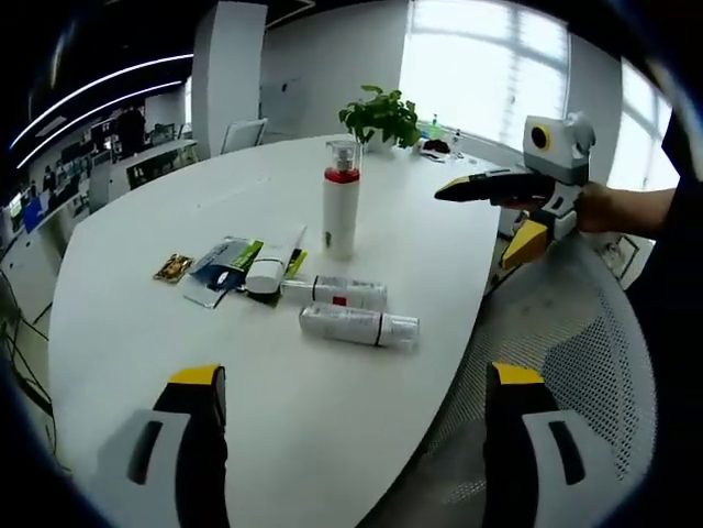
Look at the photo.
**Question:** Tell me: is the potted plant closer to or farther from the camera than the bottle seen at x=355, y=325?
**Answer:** farther

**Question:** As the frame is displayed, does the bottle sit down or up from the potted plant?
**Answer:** down

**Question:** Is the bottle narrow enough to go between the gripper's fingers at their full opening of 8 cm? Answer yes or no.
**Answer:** yes

